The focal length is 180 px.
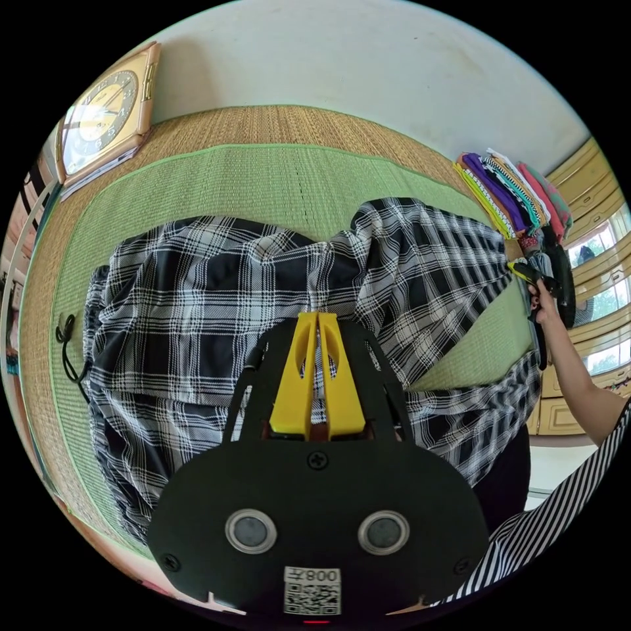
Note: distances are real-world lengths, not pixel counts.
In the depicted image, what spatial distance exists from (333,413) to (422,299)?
0.699 ft

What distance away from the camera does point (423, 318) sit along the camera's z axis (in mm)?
215

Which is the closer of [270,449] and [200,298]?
[270,449]

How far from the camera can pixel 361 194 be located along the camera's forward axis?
9.47 inches

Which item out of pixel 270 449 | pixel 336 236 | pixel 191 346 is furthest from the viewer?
pixel 336 236

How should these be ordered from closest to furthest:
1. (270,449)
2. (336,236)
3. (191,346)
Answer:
(270,449)
(191,346)
(336,236)

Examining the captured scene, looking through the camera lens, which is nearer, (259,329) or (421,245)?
(259,329)

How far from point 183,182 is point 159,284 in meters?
0.17

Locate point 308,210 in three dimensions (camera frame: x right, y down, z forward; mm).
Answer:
(-12, -139, 208)

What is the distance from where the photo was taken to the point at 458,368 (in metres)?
0.22

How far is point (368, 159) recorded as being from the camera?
27.4 centimetres

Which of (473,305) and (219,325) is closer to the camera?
(219,325)

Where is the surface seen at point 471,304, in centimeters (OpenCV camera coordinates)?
(26.2, -3.0, 25.2)

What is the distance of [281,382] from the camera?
0.248 feet

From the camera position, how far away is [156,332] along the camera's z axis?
5.17 inches

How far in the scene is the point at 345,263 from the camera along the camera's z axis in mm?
190

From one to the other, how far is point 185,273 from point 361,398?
0.602 feet

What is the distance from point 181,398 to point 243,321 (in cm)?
9.2

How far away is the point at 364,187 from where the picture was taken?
247mm

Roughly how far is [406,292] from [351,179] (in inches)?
7.97

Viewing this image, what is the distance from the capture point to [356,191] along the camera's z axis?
23.9 centimetres

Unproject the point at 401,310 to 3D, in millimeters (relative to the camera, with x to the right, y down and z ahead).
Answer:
(98, -14, 207)

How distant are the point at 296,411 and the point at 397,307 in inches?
7.10
